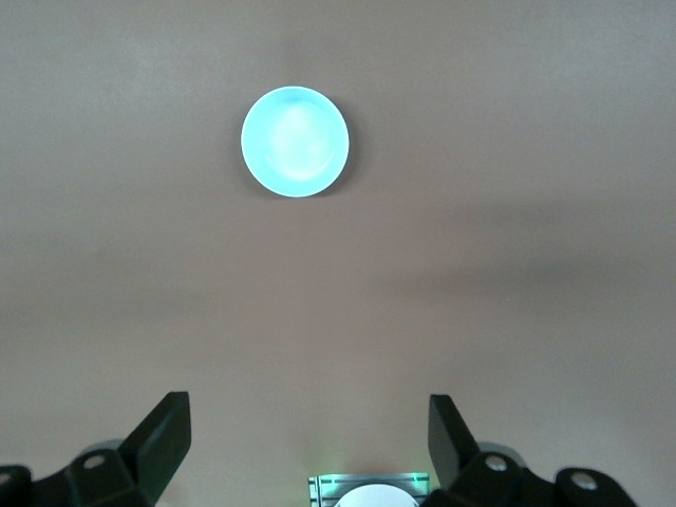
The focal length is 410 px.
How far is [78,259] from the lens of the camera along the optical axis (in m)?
0.551

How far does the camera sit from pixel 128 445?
0.115 metres

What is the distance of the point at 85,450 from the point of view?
653 mm

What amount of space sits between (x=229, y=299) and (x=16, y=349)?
333 mm

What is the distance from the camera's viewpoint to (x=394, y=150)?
503 mm

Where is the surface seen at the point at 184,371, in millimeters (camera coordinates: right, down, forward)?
(-233, 173, 605)

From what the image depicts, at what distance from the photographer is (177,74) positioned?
1.567 feet

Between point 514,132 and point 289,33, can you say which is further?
point 514,132

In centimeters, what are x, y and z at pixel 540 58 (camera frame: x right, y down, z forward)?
(23.1, -22.8, 46.9)

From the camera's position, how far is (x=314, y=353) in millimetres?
593

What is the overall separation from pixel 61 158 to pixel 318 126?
1.071 feet

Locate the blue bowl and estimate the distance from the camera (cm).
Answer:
[296, 142], 49.8 cm

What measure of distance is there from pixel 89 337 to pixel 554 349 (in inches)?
26.53

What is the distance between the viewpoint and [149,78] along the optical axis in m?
0.479

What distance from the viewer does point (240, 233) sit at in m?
0.538

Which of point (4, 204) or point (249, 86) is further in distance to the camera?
point (4, 204)

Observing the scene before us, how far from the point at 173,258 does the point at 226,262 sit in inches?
2.82

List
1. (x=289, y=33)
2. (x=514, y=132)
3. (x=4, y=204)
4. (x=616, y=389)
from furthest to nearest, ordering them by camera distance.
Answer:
(x=616, y=389)
(x=4, y=204)
(x=514, y=132)
(x=289, y=33)
